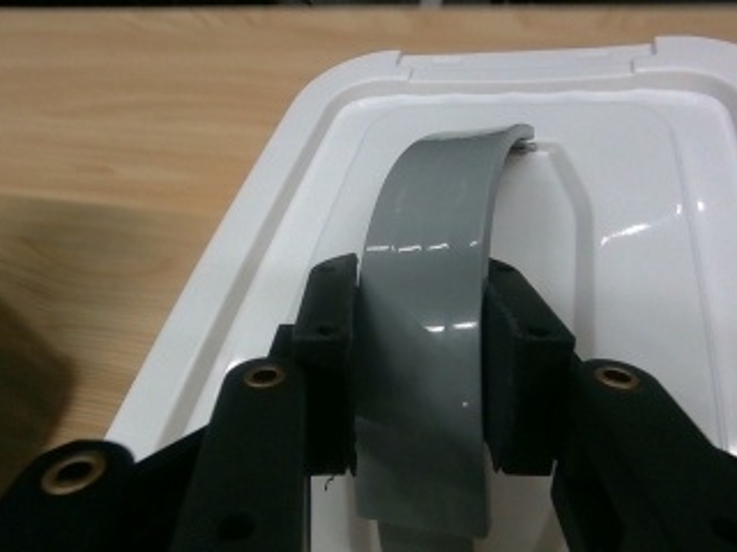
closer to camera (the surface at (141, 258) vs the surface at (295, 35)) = the surface at (141, 258)
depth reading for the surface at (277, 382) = 7 cm
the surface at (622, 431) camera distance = 6 cm
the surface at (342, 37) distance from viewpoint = 35 cm
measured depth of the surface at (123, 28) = 40 cm
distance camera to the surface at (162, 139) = 31 cm
